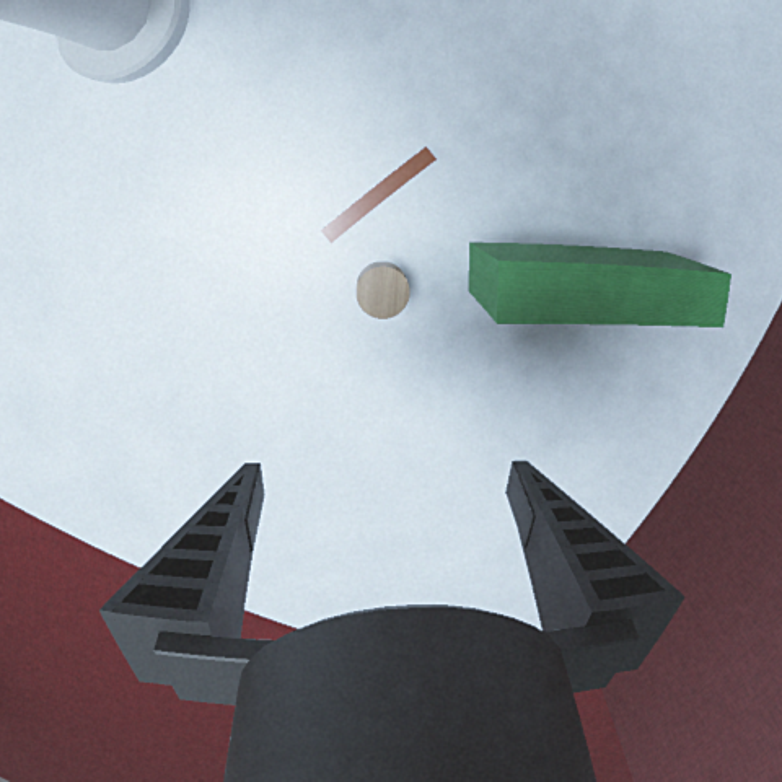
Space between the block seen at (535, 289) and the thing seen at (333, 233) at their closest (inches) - 2.1 in
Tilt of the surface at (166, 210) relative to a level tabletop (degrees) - 0 deg
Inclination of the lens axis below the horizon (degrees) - 67 deg
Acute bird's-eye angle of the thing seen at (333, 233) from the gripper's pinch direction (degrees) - 39 deg
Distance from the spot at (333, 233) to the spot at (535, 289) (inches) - 5.1 in
